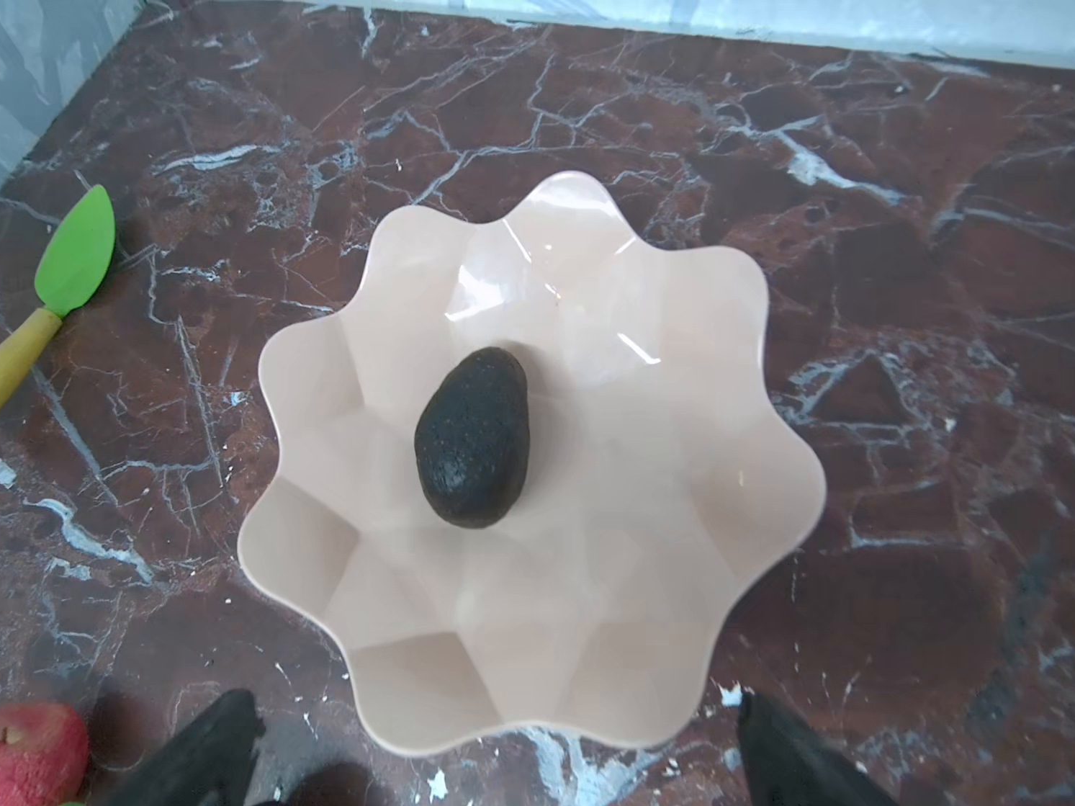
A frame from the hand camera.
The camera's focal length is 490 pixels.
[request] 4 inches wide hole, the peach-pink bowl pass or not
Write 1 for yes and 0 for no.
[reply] 0
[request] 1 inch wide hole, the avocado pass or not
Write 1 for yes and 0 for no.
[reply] 0
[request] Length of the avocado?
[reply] Somewhere around 3.2 inches.
